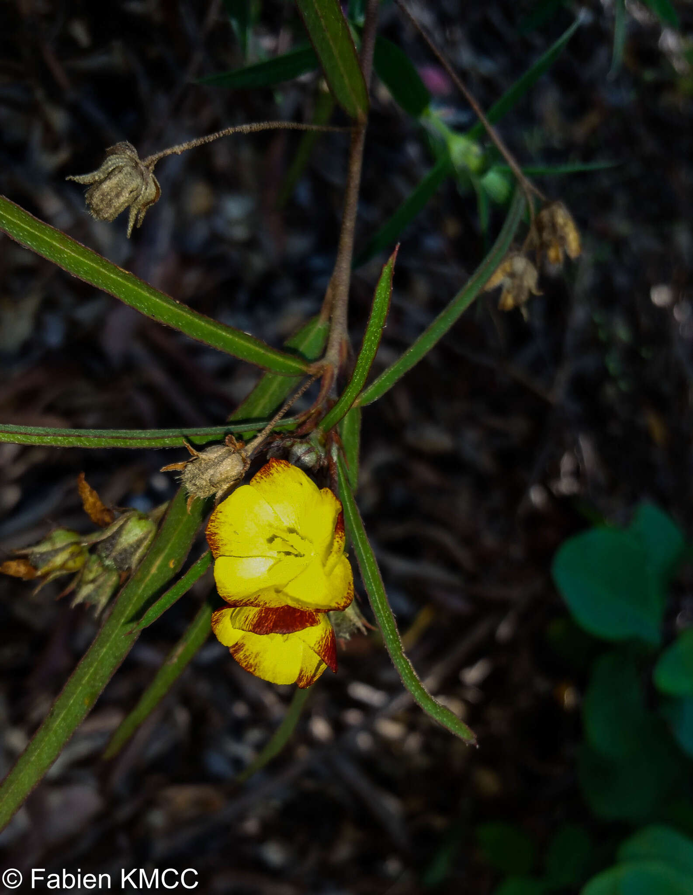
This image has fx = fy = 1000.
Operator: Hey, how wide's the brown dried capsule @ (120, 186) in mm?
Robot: 11mm
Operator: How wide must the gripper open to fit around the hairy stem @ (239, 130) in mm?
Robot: 1mm
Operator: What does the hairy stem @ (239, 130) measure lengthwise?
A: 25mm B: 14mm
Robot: A: 25mm
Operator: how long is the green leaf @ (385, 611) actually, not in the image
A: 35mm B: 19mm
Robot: A: 35mm
